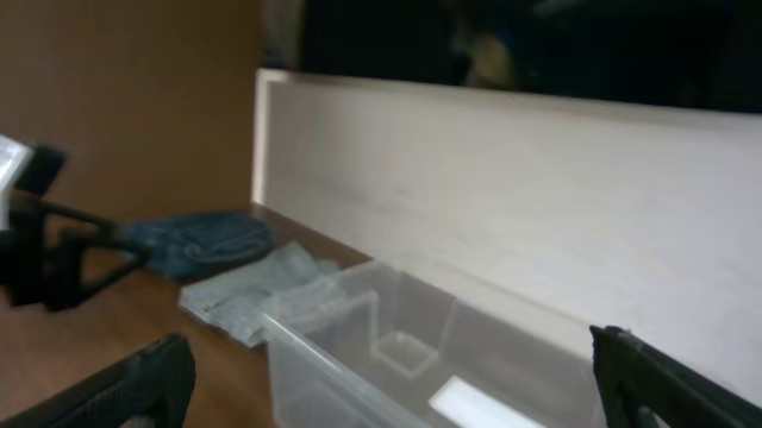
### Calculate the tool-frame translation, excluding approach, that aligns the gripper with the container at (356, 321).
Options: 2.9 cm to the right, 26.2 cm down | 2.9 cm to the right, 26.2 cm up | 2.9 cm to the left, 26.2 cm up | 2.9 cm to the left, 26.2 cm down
2.9 cm to the left, 26.2 cm down

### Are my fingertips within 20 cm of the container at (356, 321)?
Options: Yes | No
No

